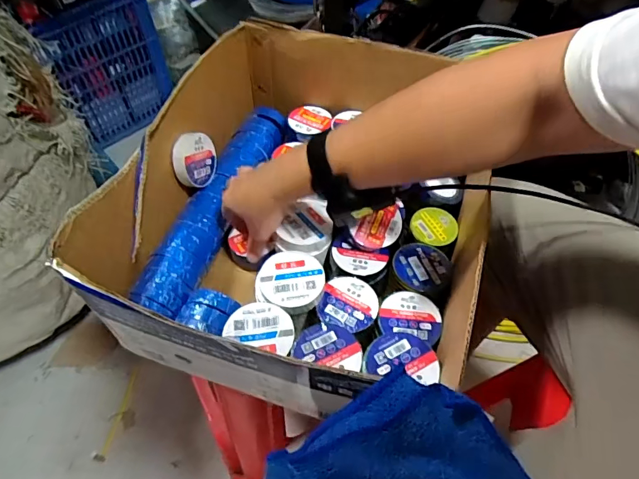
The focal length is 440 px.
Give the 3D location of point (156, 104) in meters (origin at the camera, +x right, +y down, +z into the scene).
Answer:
(-0.500, -0.414, 1.338)

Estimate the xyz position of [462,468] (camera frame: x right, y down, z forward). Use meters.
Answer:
(0.078, 0.125, 0.239)

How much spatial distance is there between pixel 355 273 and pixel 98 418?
0.696 m

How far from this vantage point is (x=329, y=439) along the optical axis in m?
0.241

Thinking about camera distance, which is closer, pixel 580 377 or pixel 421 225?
pixel 580 377

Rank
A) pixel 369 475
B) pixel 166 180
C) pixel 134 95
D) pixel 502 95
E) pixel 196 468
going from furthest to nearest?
pixel 134 95 → pixel 196 468 → pixel 166 180 → pixel 502 95 → pixel 369 475

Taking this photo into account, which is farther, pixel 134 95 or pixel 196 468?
pixel 134 95

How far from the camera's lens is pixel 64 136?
73.0cm

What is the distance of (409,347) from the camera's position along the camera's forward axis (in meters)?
0.403

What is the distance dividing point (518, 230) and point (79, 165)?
767 millimetres

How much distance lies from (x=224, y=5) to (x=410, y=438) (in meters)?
1.529

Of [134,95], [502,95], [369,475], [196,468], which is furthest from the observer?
[134,95]

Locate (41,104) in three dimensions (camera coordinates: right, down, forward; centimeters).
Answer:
(-45.4, -22.1, 71.3)

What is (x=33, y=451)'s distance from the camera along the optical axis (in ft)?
2.711

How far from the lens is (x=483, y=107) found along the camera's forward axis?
30.4cm

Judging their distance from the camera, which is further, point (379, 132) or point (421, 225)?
point (421, 225)

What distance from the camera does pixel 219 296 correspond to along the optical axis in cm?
47.1

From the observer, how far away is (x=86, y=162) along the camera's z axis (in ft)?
2.779

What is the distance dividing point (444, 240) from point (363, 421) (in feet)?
1.080

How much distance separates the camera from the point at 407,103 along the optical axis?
1.066 ft

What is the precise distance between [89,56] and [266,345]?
102.1 centimetres

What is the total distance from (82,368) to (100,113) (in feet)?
2.274

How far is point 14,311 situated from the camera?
2.415 ft
